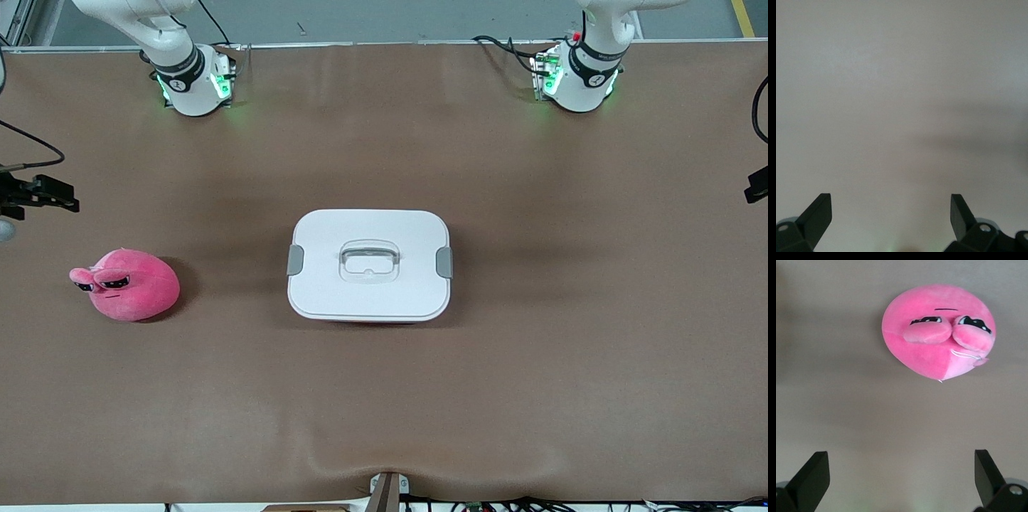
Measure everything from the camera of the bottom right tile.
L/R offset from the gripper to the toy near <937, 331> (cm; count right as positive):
3.5
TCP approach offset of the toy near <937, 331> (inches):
5.7
